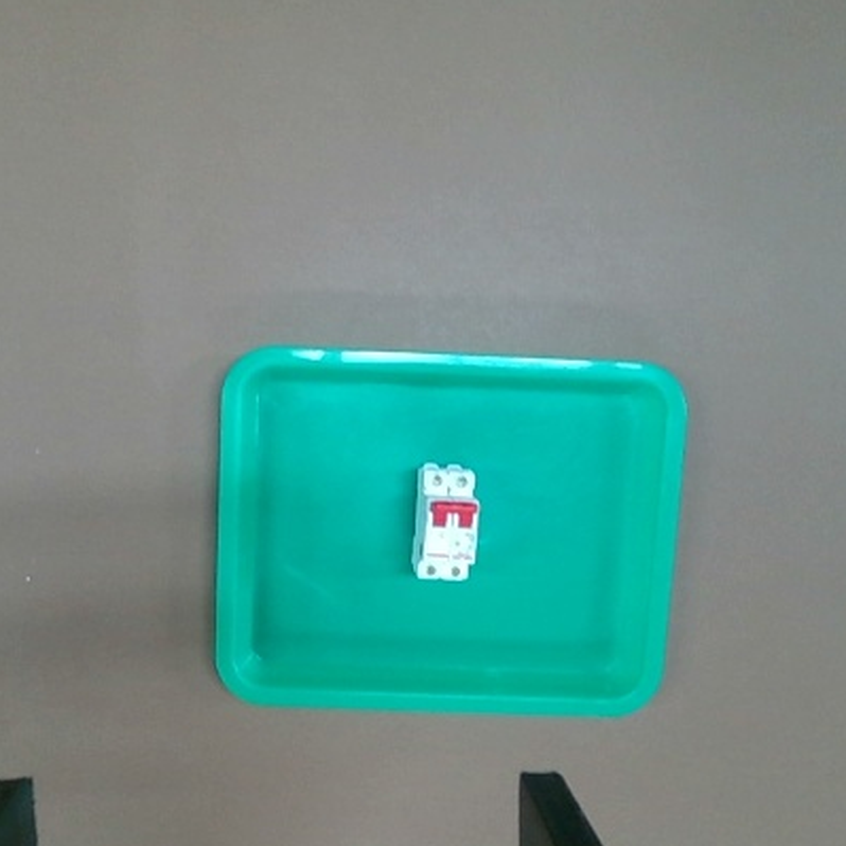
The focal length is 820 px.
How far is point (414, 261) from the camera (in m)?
0.596
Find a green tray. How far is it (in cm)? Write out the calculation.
Pixel: (573, 444)
Opposite edges: (220, 523), (673, 542)
Span in pixels = √((673 - 220)² + (542 - 523)²) = 453 px
Real span ≈ 33.3 cm
Depth = focal length · real span / span in pixels = 820 · 33.3 / 453 = 60.3 cm
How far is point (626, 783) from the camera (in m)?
0.649
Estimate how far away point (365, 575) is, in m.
0.627
